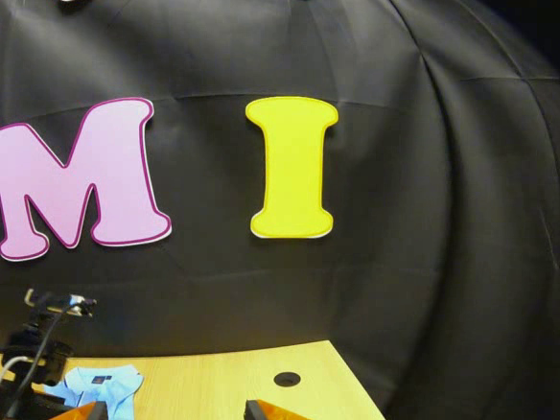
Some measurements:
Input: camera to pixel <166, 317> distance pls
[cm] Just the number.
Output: 57.0
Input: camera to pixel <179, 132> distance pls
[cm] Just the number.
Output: 51.4
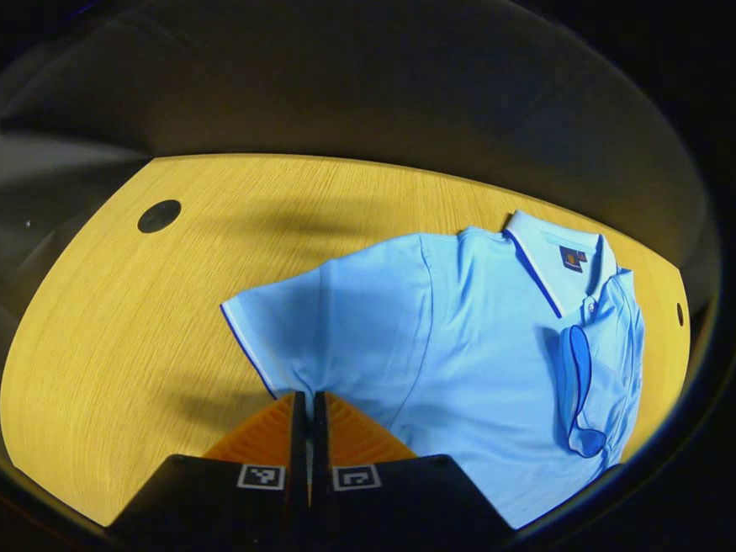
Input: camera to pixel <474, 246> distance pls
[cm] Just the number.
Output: 22.6
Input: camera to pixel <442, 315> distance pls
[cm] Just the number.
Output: 18.6
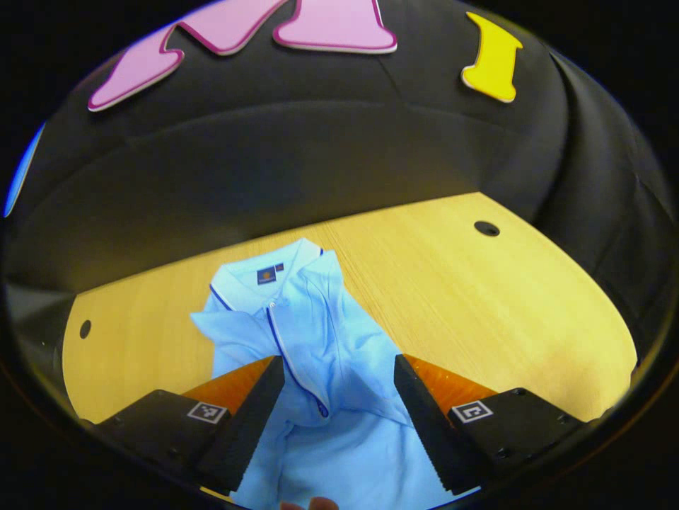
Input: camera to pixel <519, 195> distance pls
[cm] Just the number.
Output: 45.6
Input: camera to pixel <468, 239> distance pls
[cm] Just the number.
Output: 35.3
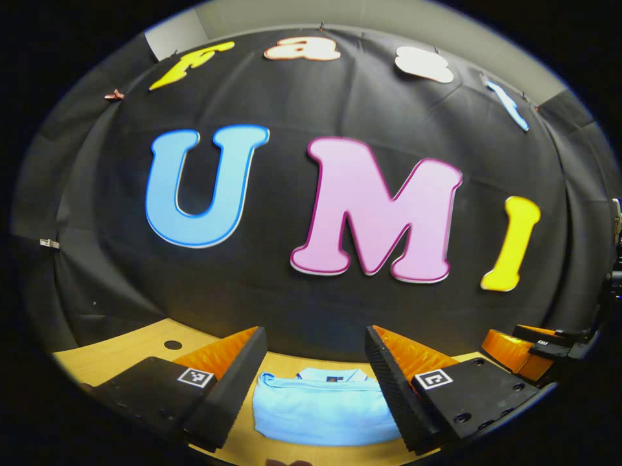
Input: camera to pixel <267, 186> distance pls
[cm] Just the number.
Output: 39.7
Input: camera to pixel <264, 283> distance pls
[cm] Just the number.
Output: 42.7
